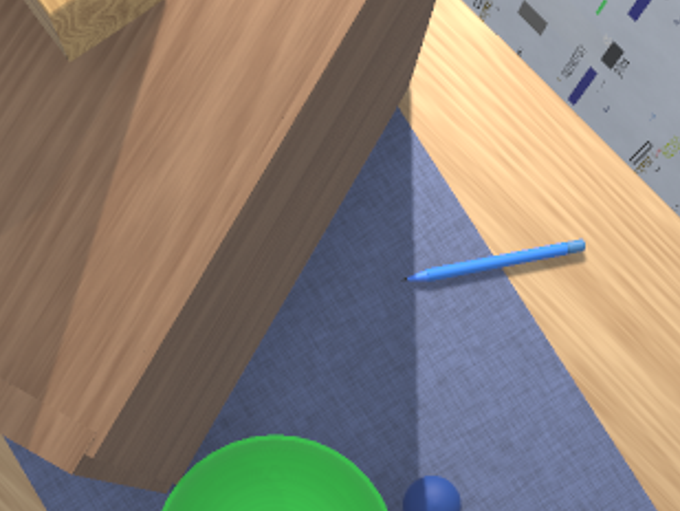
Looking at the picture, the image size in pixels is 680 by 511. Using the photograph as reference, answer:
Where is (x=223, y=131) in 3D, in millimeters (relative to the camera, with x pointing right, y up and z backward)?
(-45, 47, -489)

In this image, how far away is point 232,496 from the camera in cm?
85.3

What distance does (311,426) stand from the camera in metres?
0.875

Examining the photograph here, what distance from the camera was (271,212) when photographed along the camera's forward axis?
57.3 cm

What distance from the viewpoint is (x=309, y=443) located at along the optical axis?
32.42 inches

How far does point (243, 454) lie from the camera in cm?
83.4

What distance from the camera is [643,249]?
35.98 inches

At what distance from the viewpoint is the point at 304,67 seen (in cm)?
49.6

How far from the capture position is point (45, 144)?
0.485 meters

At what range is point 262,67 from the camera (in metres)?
0.495
